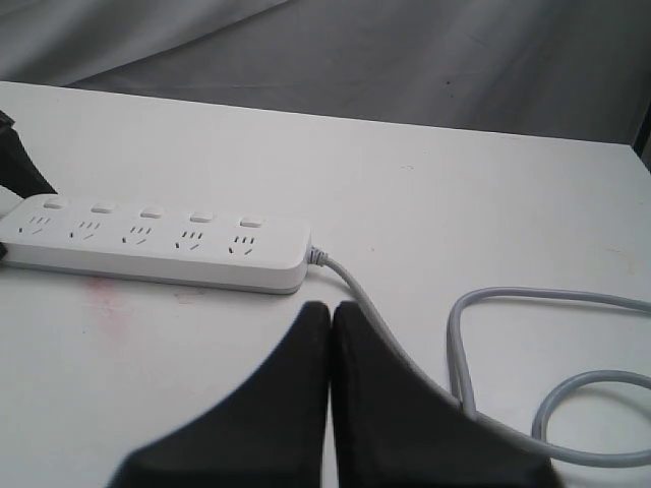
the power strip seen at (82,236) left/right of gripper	Left.
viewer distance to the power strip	39.6 cm.
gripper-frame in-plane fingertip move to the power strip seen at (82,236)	Left 18.8 cm, then down 7.4 cm.
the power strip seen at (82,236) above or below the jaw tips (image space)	Above.
